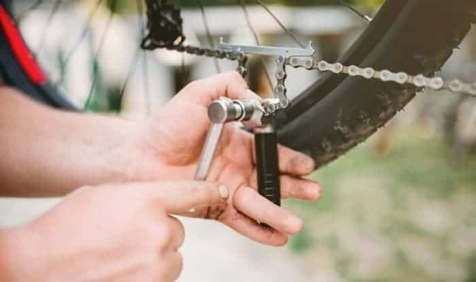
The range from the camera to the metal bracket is 77.7 cm.
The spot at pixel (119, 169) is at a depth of 91.0 cm.
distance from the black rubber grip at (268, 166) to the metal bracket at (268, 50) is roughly 10.8 cm
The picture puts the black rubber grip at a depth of 82.0 cm.
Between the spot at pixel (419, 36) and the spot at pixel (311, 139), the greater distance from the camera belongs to the spot at pixel (311, 139).
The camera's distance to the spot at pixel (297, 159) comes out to 85.3 cm.
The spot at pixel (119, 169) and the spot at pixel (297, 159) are 18.1 cm apart.
